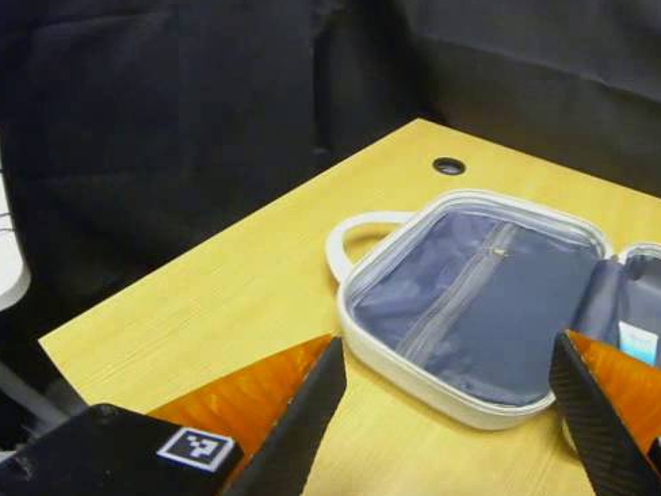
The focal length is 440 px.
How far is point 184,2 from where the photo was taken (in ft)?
2.14

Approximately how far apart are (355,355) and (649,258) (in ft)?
1.10

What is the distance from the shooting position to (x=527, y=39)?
0.57 metres

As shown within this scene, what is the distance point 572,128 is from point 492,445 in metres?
0.59

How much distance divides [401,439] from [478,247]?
0.763ft

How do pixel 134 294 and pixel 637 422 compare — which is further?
pixel 134 294

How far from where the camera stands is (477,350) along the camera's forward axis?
0.33 meters

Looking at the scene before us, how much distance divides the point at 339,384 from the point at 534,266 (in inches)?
12.66

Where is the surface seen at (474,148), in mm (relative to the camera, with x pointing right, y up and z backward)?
(252, 198, -713)

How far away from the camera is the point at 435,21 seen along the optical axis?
65.6cm

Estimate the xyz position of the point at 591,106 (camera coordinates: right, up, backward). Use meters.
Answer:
(0.416, 0.253, -0.571)

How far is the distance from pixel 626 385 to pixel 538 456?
253mm

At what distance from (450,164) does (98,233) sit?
2.540 ft

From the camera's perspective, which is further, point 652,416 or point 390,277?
point 390,277

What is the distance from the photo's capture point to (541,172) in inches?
25.60

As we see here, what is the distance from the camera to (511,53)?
0.61m

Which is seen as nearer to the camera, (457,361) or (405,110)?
(457,361)

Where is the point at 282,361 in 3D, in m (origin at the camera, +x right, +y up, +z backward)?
(-0.018, -0.043, -0.142)

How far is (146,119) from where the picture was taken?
2.566 feet

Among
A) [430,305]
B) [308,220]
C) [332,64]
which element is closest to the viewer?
[430,305]

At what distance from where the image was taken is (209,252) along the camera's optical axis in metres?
0.48

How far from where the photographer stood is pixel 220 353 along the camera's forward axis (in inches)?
15.02

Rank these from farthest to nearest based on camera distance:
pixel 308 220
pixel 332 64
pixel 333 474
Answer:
pixel 332 64 → pixel 308 220 → pixel 333 474
